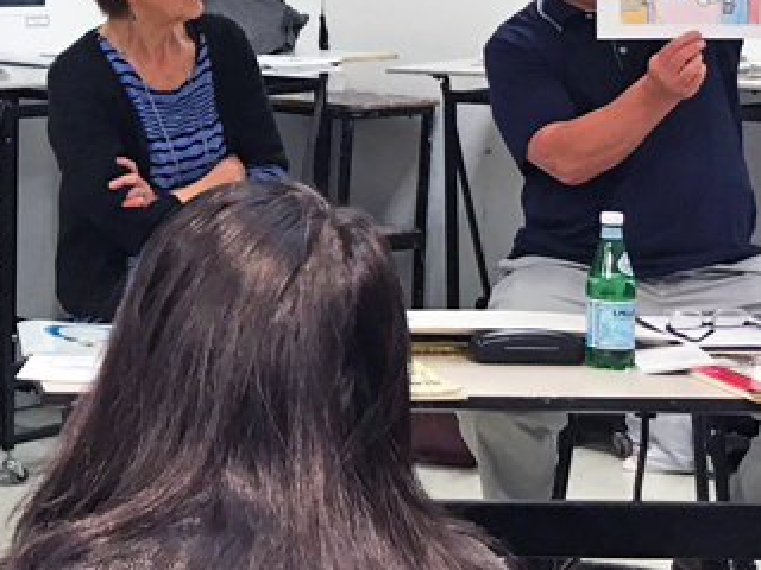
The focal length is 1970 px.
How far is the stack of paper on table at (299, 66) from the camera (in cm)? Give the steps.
Edges: (259, 64), (341, 67)
Physical span ~ 20.4 cm
Span in pixels = sqrt((341 - 259)**2 + (67 - 64)**2) = 82 px
Depth = focal length * physical span / span in pixels = 1970 * 20.4 / 82 = 490.1 cm
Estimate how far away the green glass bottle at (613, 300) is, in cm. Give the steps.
Edges: (613, 211), (611, 370)
Physical span ~ 20.1 cm
Span in pixels = sqrt((613 - 611)**2 + (370 - 211)**2) = 159 px
Depth = focal length * physical span / span in pixels = 1970 * 20.1 / 159 = 249.0 cm
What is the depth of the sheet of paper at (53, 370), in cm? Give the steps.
Edges: (19, 370), (98, 370)
Physical span ~ 9.5 cm
Span in pixels = 98 - 19 = 79 px
Depth = focal length * physical span / span in pixels = 1970 * 9.5 / 79 = 236.9 cm
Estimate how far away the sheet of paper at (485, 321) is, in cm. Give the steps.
Edges: (407, 322), (585, 322)
Physical span ~ 23.7 cm
Span in pixels = 585 - 407 = 178 px
Depth = focal length * physical span / span in pixels = 1970 * 23.7 / 178 = 262.3 cm
